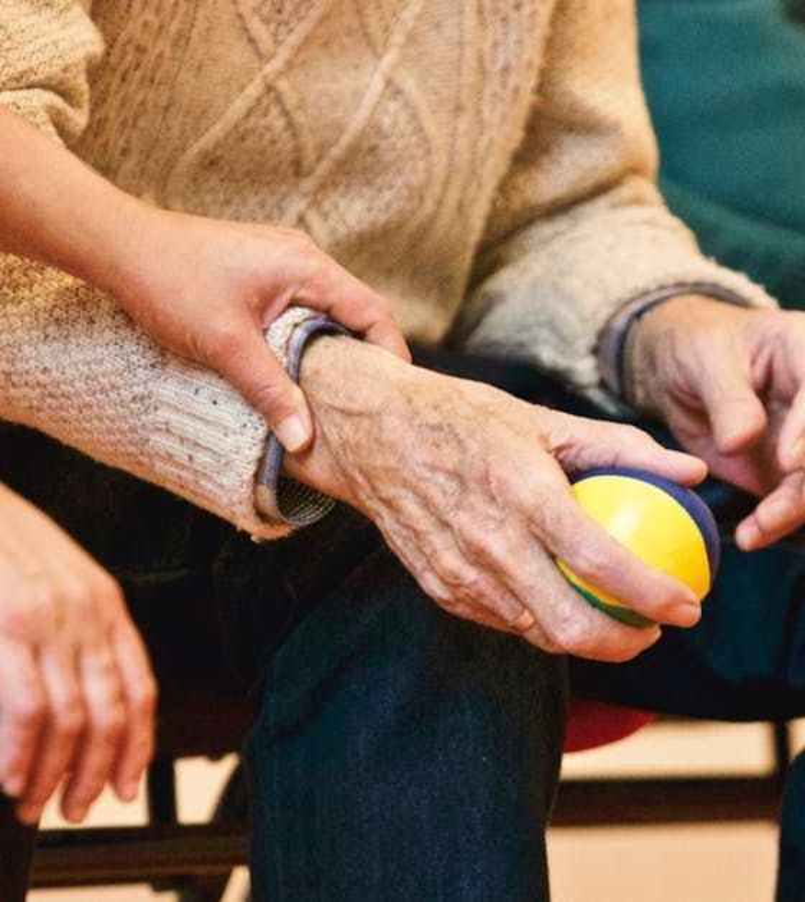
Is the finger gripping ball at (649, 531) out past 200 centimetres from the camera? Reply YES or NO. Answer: NO
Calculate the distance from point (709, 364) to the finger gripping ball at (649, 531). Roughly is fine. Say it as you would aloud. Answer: Twenty-four centimetres
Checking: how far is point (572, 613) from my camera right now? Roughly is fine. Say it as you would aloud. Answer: Ninety-five centimetres
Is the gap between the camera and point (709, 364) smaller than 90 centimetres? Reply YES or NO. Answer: NO
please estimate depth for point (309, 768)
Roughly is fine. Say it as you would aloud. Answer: One hundred four centimetres
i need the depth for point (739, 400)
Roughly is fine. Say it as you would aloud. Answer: One hundred sixteen centimetres
